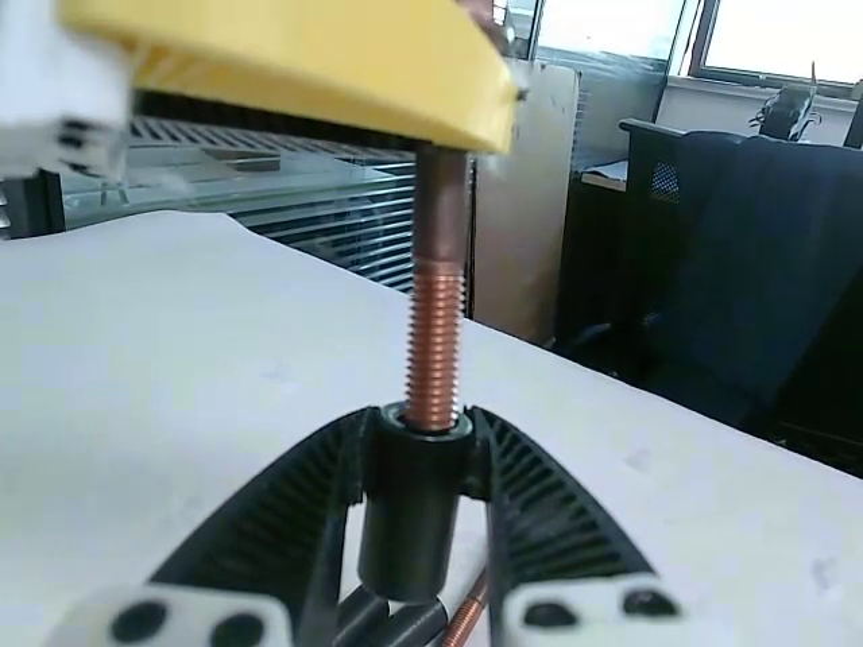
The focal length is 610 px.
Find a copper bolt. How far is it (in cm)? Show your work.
Pixel: (441, 169)
Edge pixels: (413, 289), (463, 291)
Apparent size = √((463 - 413)² + (291 - 289)²) = 50 px
Physical size ≈ 1.0 cm
Distance from the camera = focal length × physical size / apparent size = 610 × 1.0 / 50 = 12.2 cm
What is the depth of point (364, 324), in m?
0.546
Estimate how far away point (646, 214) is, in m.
0.609
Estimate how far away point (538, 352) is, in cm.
53.3
